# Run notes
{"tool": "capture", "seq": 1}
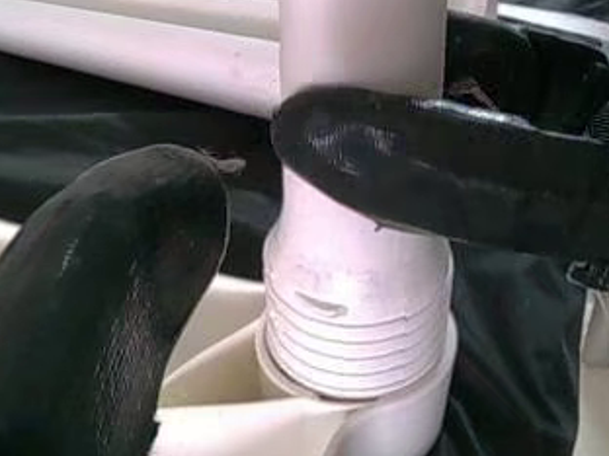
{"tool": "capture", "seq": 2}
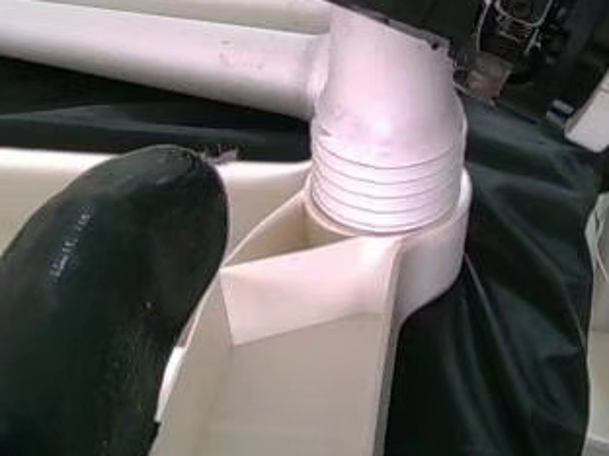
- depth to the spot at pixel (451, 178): 9 in
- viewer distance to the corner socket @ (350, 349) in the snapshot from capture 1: 8 in
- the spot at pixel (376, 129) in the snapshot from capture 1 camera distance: 5 in
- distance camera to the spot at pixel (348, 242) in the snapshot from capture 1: 7 in
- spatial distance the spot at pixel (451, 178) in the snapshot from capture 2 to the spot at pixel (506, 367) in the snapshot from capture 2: 2 in
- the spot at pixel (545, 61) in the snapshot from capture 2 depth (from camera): 7 in
